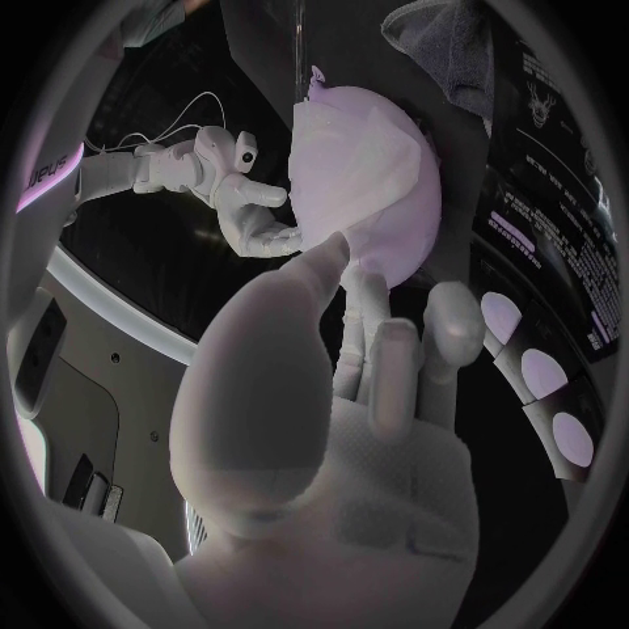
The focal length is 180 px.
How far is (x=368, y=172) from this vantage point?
10.5 centimetres

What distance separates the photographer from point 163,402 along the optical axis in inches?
37.36

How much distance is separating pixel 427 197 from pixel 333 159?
3.08 inches

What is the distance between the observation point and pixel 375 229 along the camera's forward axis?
5.01 inches

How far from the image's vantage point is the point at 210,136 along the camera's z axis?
0.205 meters

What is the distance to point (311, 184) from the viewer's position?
12.9cm

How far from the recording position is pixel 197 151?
0.210 m

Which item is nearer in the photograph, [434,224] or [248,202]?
[434,224]

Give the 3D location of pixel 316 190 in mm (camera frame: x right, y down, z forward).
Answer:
(0, -80, 130)

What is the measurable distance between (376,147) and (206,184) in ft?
0.963

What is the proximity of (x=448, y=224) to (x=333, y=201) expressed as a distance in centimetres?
17.2

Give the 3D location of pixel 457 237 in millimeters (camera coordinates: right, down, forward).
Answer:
(187, -82, 181)

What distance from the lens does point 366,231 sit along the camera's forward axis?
129 mm

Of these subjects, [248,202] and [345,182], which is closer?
[345,182]

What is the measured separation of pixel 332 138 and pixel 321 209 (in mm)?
46

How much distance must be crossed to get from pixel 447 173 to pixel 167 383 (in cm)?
164.8

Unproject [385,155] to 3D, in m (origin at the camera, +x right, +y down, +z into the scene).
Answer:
(0.047, -0.086, 0.095)

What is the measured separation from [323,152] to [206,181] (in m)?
0.253

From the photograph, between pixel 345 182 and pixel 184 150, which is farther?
pixel 184 150

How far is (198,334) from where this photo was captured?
1.317m

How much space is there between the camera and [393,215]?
0.119 metres
